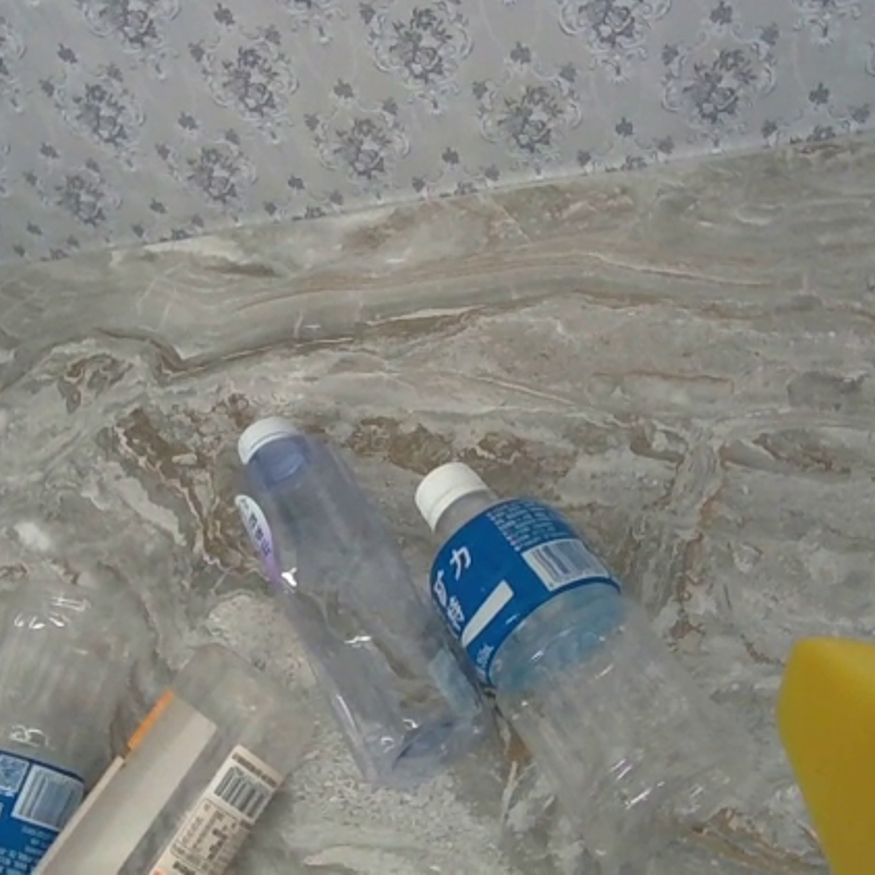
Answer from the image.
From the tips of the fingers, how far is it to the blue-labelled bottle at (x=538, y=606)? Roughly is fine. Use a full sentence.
The Euclidean distance from the gripper fingertips to the blue-labelled bottle at (x=538, y=606) is 8 inches.
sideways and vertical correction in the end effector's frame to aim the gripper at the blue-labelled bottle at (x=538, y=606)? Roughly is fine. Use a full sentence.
In the gripper's frame, pointing the fingers straight at the blue-labelled bottle at (x=538, y=606) calls for a shift of 2 inches right and 5 inches down.
